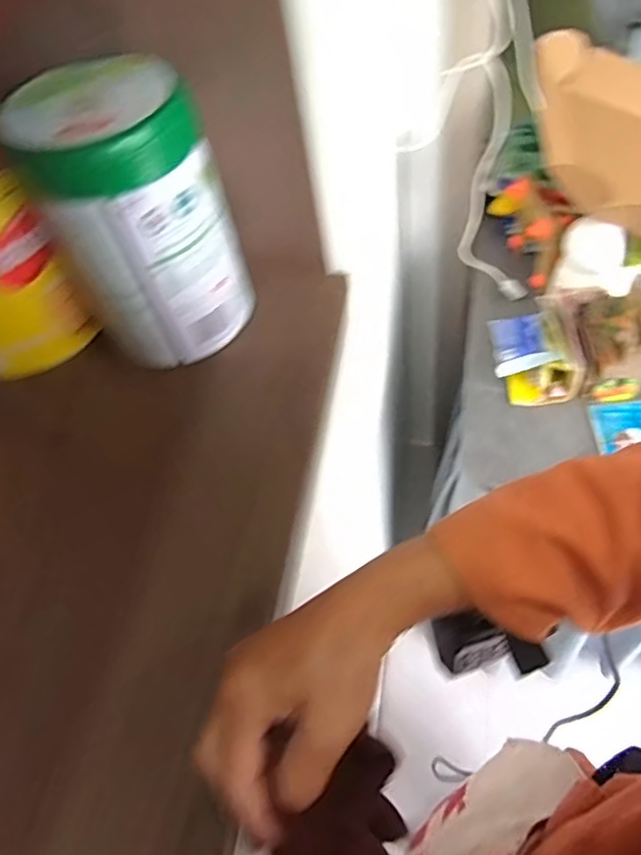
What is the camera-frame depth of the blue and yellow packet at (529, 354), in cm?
83.3
